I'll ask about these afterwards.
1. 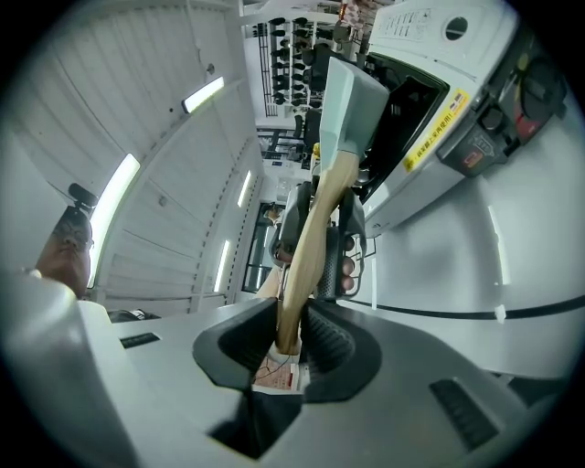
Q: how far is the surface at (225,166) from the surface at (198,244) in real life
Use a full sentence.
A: The Euclidean distance from the surface at (198,244) to the surface at (225,166) measures 196 centimeters.
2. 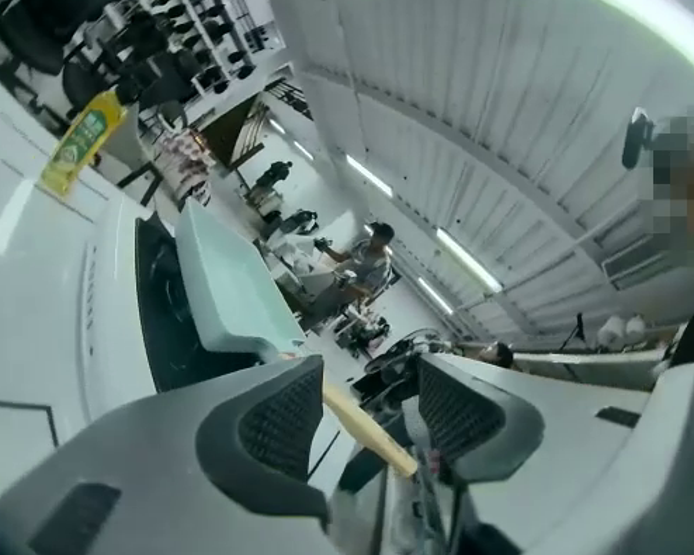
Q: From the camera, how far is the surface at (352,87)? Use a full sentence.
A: The surface at (352,87) has a depth from the camera of 222 centimeters.
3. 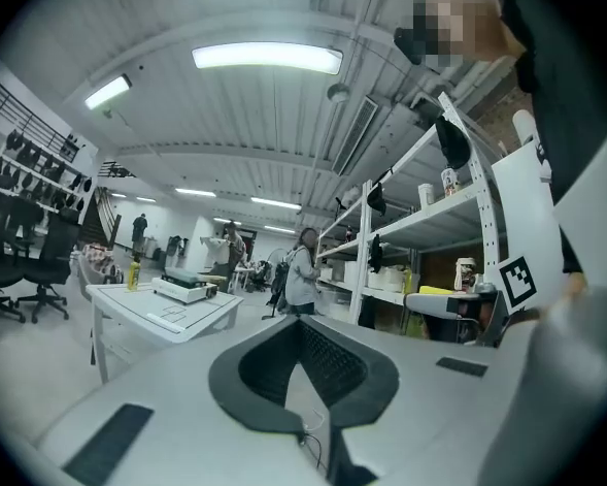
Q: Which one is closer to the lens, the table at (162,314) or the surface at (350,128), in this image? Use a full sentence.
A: Comparing the table at (162,314) with the surface at (350,128), the nearer to the camera is the table at (162,314).
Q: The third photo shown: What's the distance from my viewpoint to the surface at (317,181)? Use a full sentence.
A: Along the camera's viewing axis, the surface at (317,181) is 307 centimeters out.
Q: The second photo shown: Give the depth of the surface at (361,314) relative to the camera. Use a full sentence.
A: The distance from the camera to the surface at (361,314) comes out to 501 centimeters.
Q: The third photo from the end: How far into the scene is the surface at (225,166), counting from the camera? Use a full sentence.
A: The surface at (225,166) appears at a camera distance of 304 centimeters.
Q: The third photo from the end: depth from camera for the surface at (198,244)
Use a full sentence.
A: The camera is separated from the surface at (198,244) by 247 centimeters.
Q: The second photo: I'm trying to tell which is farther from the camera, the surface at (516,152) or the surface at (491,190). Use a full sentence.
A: Of the surface at (516,152) and the surface at (491,190), the one farther from the camera is the surface at (491,190).
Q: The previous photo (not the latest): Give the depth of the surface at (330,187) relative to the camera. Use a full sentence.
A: The z-distance from the camera to the surface at (330,187) is 455 centimeters.
